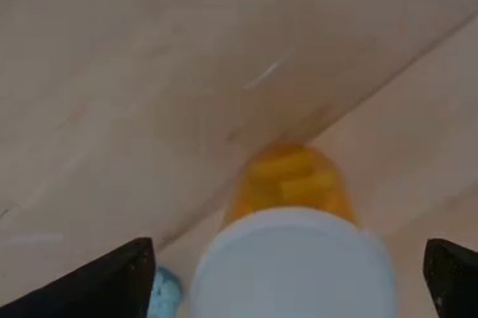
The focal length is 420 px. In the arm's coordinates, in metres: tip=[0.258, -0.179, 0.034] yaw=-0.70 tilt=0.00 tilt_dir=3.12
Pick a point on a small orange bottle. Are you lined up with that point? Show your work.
Small orange bottle: at (291, 278)
Going straight down, the gripper lands at: (294, 259)
Offset right in the picture ≈ -0.002 m
Offset up in the picture ≈ 0.004 m
Picture right, in the arm's axes = (cos(yaw), sin(yaw)) = (cos(-0.70), sin(-0.70)) = (0.765, -0.644)
Picture up, in the arm's axes = (-sin(yaw), cos(yaw)) = (0.644, 0.765)
Move = offset right · picture right + offset up · picture up = -0.002 · (0.765, -0.644) + 0.004 · (0.644, 0.765) = (0.001, 0.004) m
Target = tip + move = (0.258, -0.179) + (0.001, 0.004) = (0.259, -0.175) m
Distance to move = √(0.001² + 0.004²) = 0.004 m
Lined up (within 0.02 m)? 0.004 < 0.02, so yes
